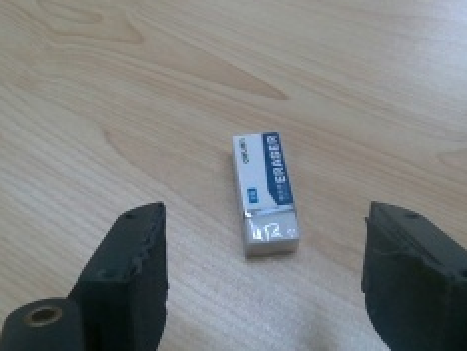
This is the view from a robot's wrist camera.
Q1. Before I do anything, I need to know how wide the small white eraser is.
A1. 1.7 cm

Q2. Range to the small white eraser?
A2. 14.6 cm

